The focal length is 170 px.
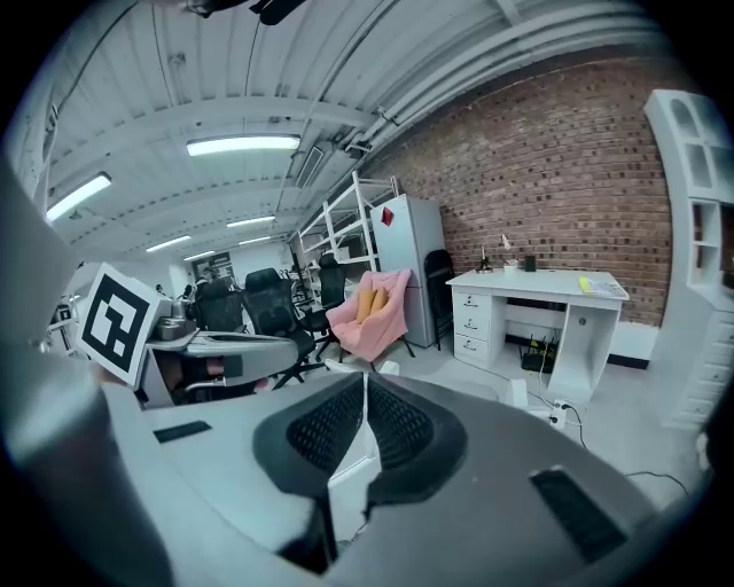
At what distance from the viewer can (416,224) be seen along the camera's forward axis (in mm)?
1484

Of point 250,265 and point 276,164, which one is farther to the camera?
point 250,265

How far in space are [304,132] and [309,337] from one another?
2.648 metres

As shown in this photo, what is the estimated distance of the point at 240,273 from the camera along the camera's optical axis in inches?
183.37

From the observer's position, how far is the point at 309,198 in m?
4.612

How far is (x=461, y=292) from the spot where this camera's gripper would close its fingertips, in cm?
138.6

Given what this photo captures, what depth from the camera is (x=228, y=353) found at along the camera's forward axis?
108 mm

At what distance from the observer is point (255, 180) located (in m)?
2.734

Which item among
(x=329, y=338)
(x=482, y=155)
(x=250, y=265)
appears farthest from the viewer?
(x=250, y=265)

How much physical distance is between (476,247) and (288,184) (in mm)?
3603

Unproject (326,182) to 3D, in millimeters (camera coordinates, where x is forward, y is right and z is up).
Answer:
(3101, -811, 2111)

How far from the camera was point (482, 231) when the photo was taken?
1.462m

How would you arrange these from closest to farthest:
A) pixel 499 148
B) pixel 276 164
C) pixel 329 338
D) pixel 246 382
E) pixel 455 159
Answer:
pixel 246 382 → pixel 499 148 → pixel 455 159 → pixel 329 338 → pixel 276 164

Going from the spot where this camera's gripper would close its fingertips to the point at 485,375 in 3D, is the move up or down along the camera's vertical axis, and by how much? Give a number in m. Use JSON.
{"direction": "down", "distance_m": 0.657}

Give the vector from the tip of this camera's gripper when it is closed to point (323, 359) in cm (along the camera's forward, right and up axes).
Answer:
(177.1, -48.6, -76.2)

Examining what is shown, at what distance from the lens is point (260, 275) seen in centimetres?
157.5

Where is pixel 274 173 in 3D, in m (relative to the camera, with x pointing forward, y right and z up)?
(2.749, -1.777, 2.216)

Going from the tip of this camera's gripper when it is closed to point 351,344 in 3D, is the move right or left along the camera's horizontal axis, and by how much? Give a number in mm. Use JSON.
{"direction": "left", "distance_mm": 125}

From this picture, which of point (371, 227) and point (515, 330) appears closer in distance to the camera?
point (515, 330)

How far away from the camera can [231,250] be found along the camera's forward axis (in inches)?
175.82

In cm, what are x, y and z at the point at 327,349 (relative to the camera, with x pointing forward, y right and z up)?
(206.4, -49.2, -75.6)

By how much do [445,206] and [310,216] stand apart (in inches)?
161.29

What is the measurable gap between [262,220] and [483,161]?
5.112 meters

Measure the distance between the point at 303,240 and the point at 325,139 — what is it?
110.79 inches

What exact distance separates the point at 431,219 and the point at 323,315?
1.540 meters

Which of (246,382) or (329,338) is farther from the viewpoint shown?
(329,338)

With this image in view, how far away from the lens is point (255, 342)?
12.6cm
